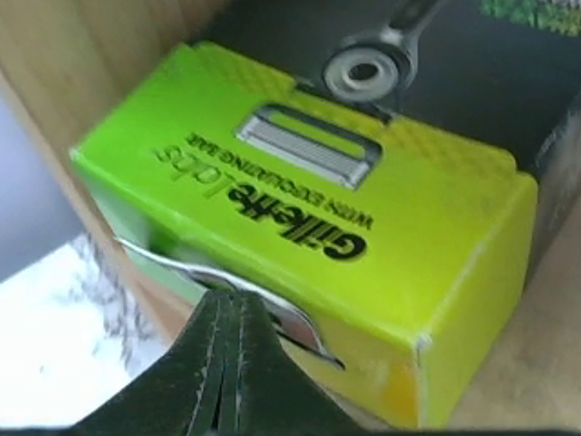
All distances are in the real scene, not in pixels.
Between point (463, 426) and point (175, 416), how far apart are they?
0.350ft

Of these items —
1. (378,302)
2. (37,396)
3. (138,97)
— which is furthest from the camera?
(37,396)

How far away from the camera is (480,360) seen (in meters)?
0.174

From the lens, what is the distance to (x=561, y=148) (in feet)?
0.511

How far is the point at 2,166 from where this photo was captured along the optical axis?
0.480m

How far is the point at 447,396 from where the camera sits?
6.32 inches

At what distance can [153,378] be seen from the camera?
97 millimetres

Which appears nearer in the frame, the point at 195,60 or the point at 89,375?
the point at 195,60

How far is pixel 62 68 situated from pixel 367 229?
0.284 feet

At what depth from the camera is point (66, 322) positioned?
0.472 meters

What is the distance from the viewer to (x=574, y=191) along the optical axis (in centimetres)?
19.0

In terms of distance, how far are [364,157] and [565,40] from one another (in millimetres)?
56

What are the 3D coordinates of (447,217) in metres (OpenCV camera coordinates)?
(0.031, 0.000, 0.143)

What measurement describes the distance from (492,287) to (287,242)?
0.045 metres

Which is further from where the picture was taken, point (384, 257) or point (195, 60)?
point (195, 60)

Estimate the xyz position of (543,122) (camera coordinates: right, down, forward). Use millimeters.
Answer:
(54, -20, 153)

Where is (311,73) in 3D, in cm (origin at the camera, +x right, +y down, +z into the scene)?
(0.5, -3.5, 17.5)

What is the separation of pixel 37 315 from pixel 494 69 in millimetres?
396

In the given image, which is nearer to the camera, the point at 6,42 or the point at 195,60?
the point at 6,42

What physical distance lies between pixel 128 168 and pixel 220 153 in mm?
22

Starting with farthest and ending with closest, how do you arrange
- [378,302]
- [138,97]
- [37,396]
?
[37,396], [138,97], [378,302]

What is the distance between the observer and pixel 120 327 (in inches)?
18.16

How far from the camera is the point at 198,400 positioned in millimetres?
89
